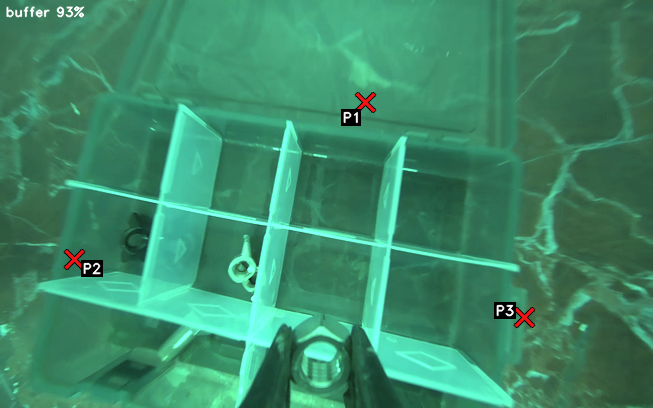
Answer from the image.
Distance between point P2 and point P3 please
34.0 cm
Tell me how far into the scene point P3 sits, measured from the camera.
17.8 cm
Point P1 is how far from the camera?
20.3 cm
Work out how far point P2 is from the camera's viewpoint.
16.7 cm
